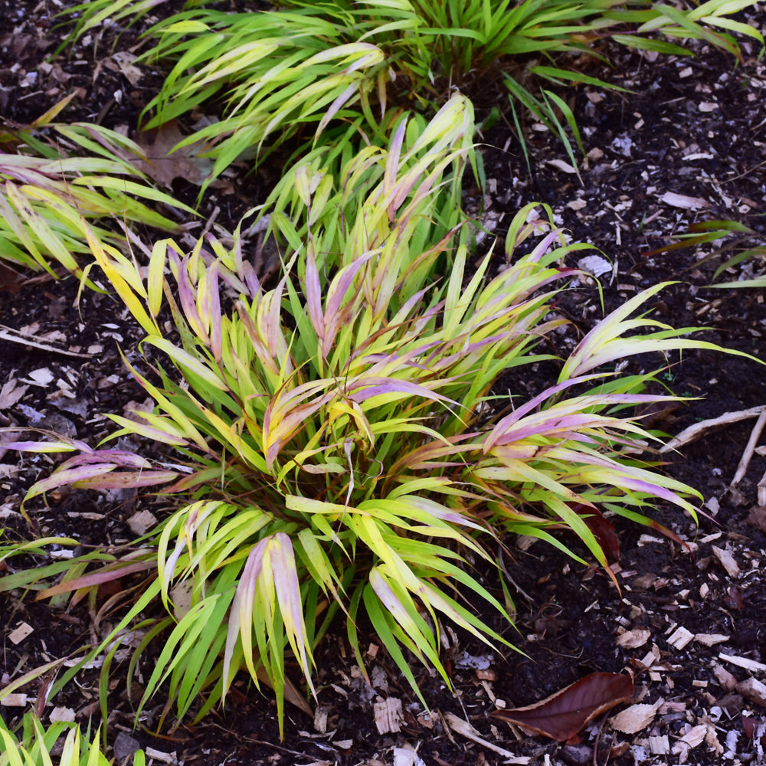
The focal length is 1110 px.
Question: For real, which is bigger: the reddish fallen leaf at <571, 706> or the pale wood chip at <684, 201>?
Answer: The reddish fallen leaf

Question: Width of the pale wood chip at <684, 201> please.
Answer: Around 0.013 m

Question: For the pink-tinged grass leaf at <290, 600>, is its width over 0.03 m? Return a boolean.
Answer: False

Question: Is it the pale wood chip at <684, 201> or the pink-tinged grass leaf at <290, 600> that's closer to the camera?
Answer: The pink-tinged grass leaf

